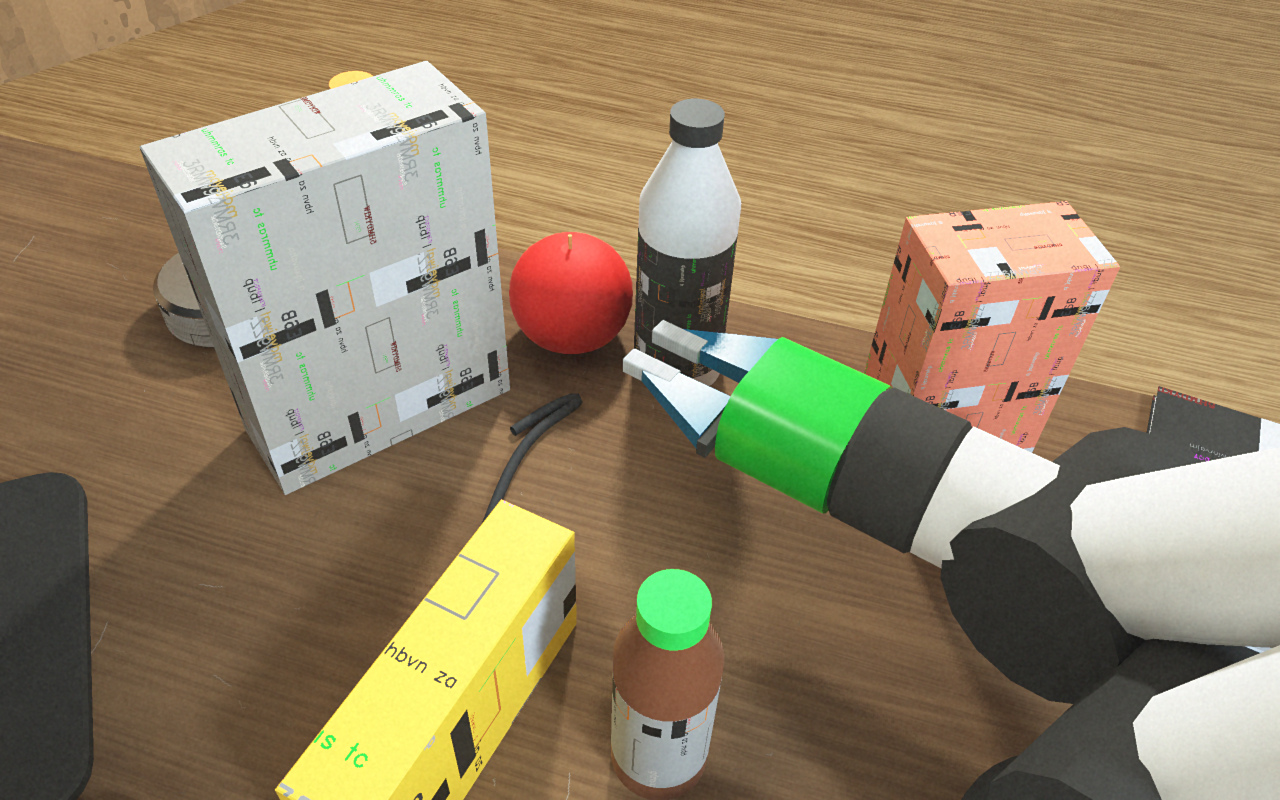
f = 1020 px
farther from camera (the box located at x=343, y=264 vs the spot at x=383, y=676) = the box located at x=343, y=264
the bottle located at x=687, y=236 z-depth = 586 mm
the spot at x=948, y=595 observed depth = 476 mm
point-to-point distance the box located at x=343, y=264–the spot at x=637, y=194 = 1733 mm
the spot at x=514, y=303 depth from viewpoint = 671 mm
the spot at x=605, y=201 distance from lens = 2197 mm
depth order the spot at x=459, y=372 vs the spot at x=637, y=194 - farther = the spot at x=637, y=194
